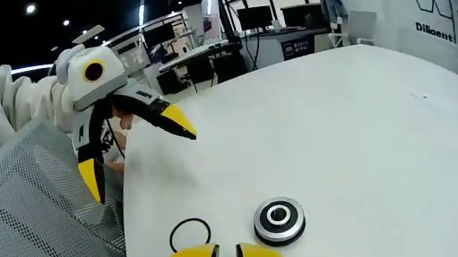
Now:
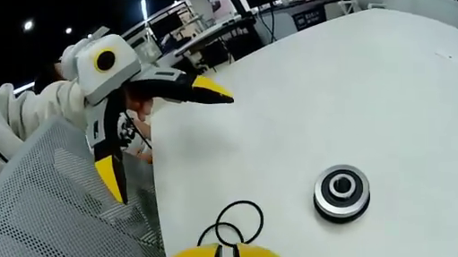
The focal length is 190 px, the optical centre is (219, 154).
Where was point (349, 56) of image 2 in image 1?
[320, 94]
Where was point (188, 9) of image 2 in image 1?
[183, 22]
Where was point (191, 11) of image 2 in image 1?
[186, 24]
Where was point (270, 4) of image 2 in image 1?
[262, 29]
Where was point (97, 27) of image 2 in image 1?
[93, 25]
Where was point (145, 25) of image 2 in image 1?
[139, 31]
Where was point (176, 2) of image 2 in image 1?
[173, 12]
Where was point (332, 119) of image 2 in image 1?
[287, 154]
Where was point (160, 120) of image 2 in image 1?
[137, 132]
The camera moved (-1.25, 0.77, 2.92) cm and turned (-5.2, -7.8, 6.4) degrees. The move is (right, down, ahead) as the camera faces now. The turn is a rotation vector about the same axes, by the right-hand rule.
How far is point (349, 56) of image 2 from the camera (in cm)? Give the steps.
Same point in image 1: (320, 94)
Lens distortion: too large to triangulate
Depth ~ 25.8 cm
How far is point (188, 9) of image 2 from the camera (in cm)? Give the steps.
Same point in image 1: (183, 22)
Lens distortion: too large to triangulate
Depth ~ 379.2 cm
